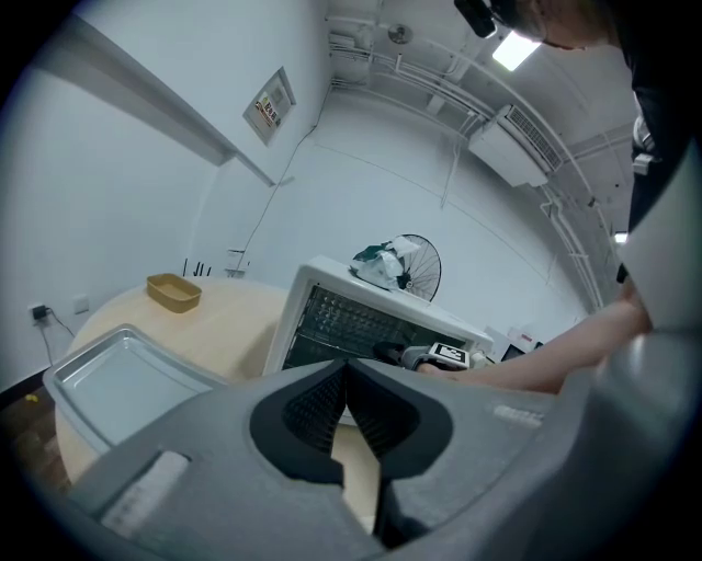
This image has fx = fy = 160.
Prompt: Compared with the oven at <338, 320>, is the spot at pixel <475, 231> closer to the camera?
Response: no

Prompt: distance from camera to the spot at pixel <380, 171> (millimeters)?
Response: approx. 1636 mm

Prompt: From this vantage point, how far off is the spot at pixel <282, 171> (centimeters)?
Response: approx. 152.7 cm

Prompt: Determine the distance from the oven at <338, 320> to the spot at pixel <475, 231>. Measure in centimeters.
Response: approx. 216.7 cm

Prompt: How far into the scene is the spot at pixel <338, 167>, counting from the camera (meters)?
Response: approx. 1.621 m

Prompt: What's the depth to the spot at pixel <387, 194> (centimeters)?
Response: approx. 167.0 cm

